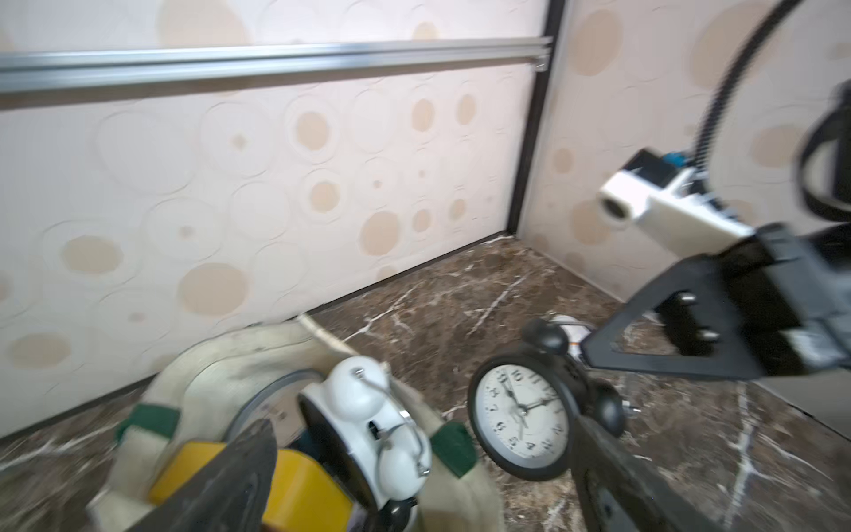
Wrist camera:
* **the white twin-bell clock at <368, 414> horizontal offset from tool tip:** 41mm left
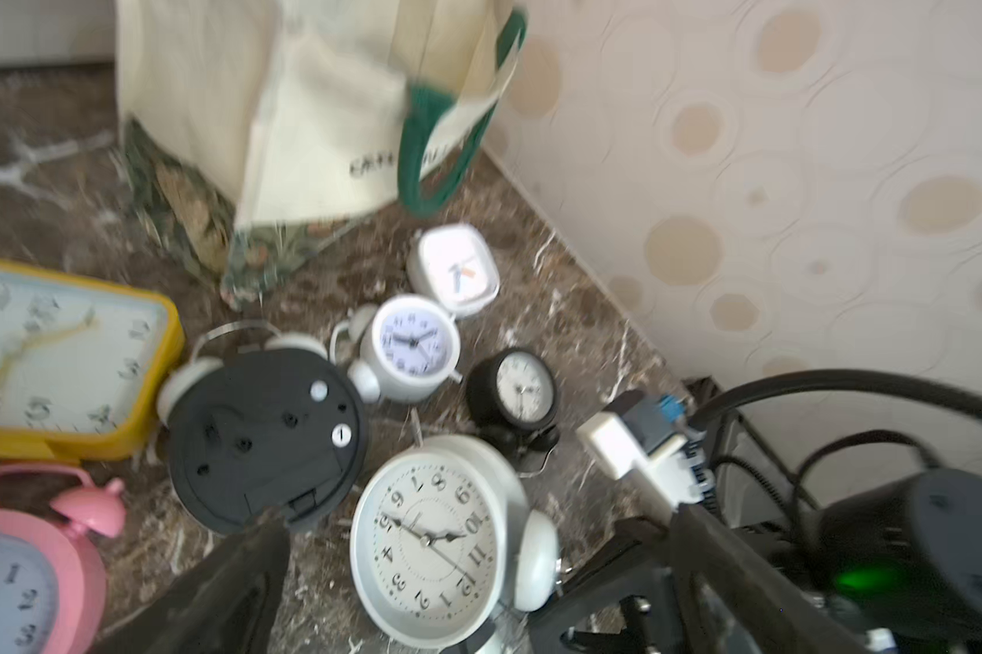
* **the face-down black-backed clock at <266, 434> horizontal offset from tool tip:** 142mm left
